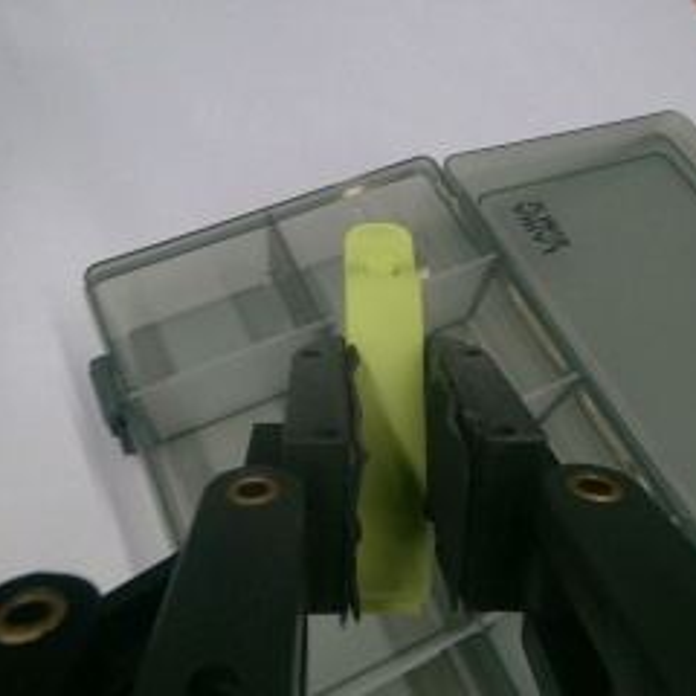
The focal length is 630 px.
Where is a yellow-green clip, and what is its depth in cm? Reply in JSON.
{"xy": [384, 421], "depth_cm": 8.9}
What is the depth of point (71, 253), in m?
0.256
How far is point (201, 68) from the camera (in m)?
0.308
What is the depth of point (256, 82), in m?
0.304
